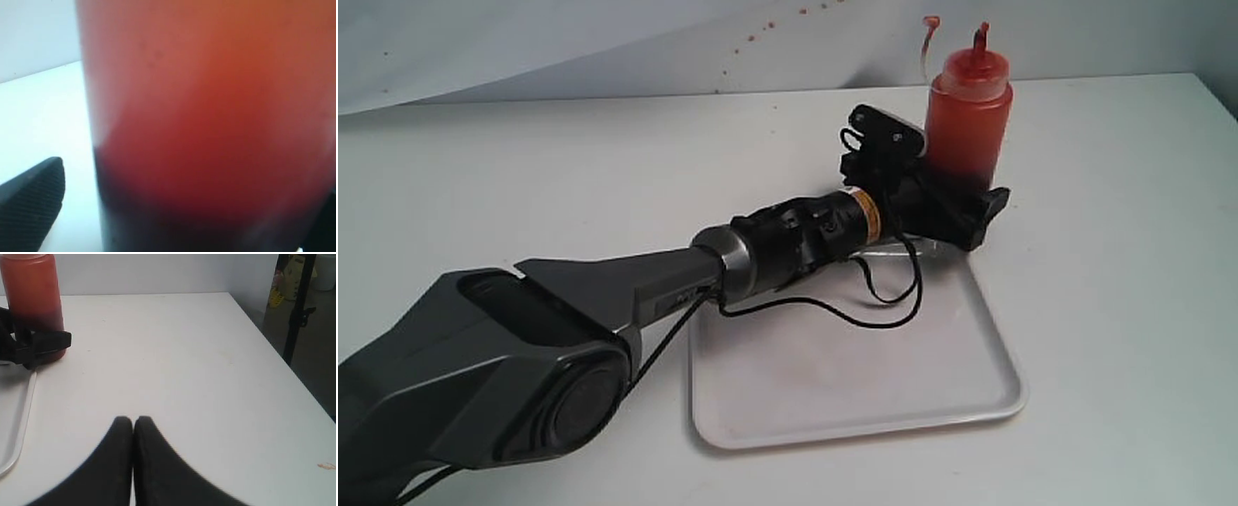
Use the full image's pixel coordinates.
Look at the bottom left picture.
In the wrist camera frame, the gripper points at the bottle at column 33, row 279 by going up.
The fingertips would draw even with the bottle at column 33, row 279 after a forward move of 33.9 cm.
In the photo, the bottle at column 33, row 279 is found to the left of the gripper.
